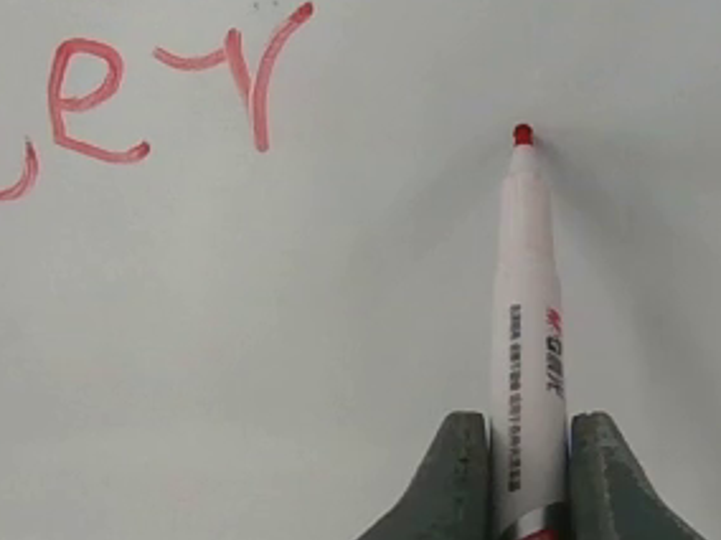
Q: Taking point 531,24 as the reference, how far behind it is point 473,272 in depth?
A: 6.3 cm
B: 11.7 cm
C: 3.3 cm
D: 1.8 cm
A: C
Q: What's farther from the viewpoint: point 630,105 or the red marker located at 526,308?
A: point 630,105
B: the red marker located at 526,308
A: A
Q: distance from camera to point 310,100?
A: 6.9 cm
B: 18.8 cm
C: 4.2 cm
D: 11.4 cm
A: B
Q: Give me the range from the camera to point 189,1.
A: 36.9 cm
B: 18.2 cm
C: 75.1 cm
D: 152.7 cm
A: B
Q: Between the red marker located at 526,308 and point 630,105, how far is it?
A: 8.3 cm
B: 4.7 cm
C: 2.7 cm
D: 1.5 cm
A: B
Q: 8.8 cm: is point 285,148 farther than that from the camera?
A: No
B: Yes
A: B
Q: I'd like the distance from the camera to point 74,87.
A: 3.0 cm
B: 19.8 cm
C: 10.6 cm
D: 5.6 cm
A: B
